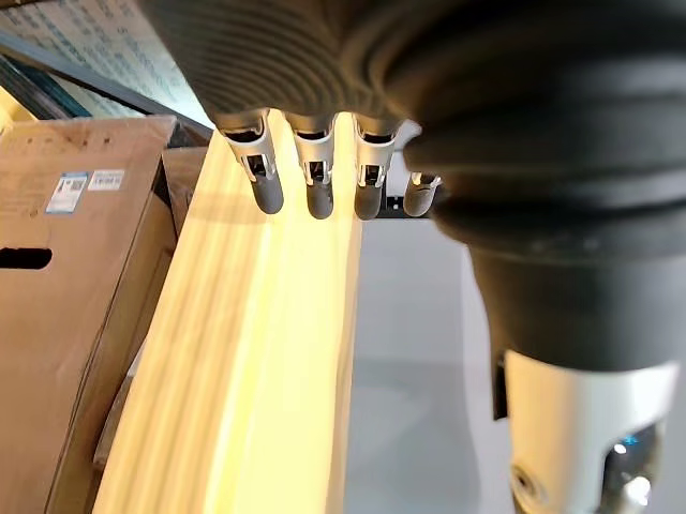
what depth is the brown cardboard box at (63, 268) at
=> 381 mm
Could you estimate how far the surface at (43, 396) is from the camera?
=> 331 mm
how far away is the surface at (353, 103) from the camera in this shot
=> 79 mm
